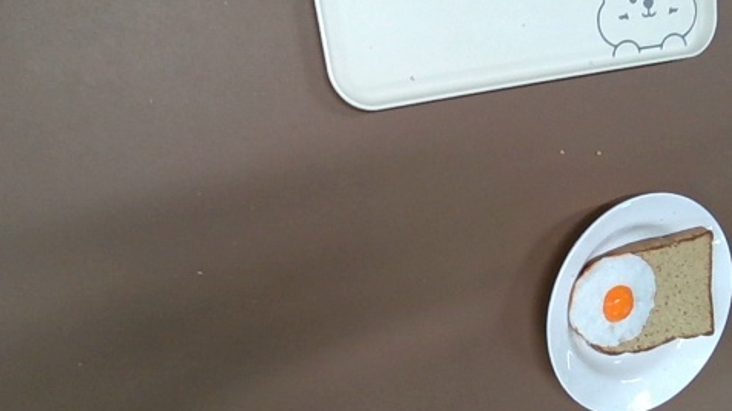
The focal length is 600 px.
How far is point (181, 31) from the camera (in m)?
0.400
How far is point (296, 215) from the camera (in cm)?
45.4
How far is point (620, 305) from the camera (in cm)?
55.9
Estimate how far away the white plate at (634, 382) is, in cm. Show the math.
Physical size ≈ 22.3 cm
Edges: (587, 408), (691, 201)
Size in pixels = √((691 - 587)² + (408 - 201)²) = 232 px
Depth = focal length · physical size / size in pixels = 600 · 22.3 / 232 = 57.7 cm
